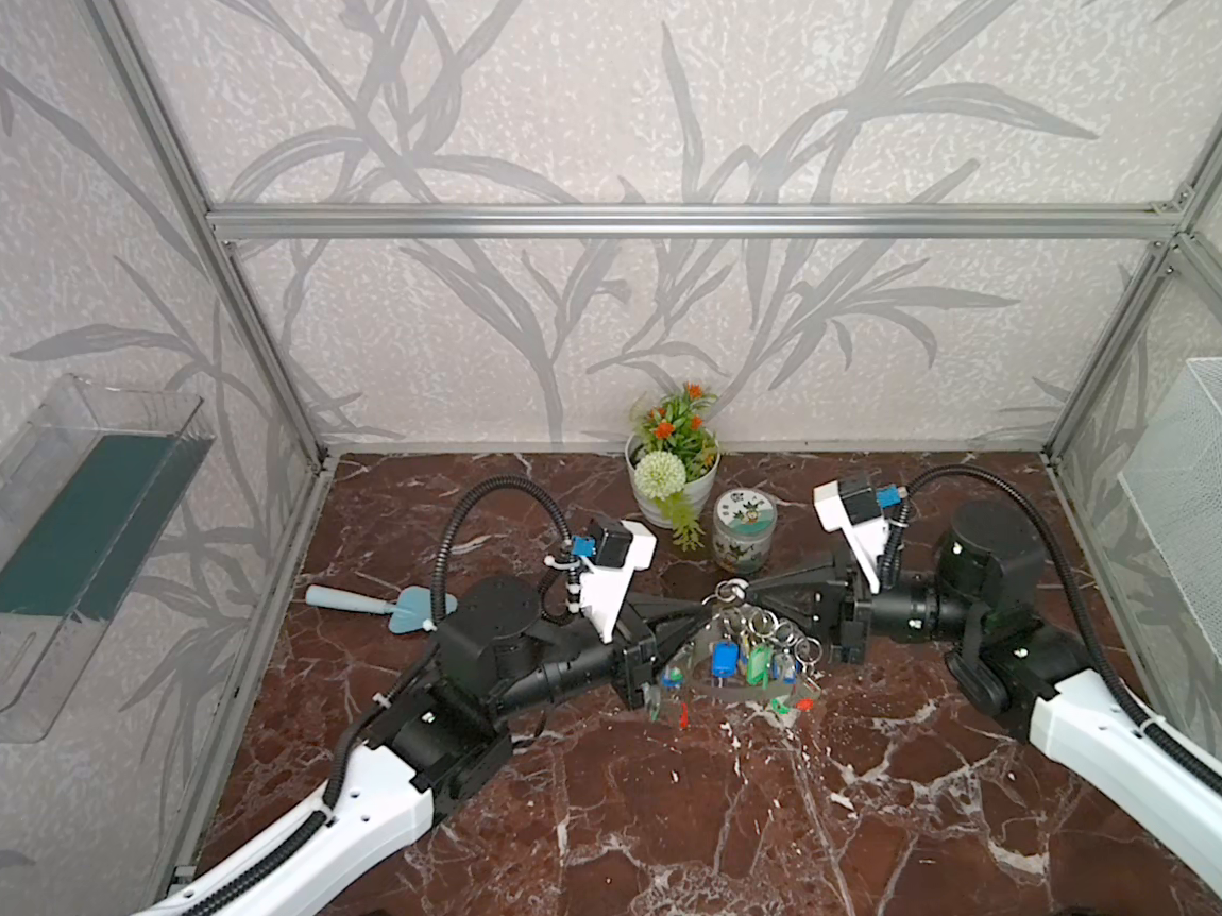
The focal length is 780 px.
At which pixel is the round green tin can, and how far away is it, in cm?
(744, 516), 104.0 cm
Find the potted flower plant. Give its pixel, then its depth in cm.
(672, 452), 102.6 cm
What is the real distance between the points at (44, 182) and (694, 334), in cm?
74.8
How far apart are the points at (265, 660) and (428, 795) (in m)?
0.601
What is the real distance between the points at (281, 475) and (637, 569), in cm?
84.0
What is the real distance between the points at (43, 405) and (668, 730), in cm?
72.1
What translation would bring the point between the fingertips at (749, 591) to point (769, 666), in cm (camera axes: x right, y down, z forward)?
1.9, 6.8, 1.0
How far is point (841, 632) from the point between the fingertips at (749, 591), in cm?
9.1
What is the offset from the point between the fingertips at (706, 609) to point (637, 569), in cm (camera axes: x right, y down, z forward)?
-5.8, -4.0, -7.4
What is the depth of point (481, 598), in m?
0.553
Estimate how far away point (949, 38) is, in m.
0.844
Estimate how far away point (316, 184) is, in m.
0.953
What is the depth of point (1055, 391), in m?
1.211
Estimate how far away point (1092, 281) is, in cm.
106.6
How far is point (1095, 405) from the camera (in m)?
1.177
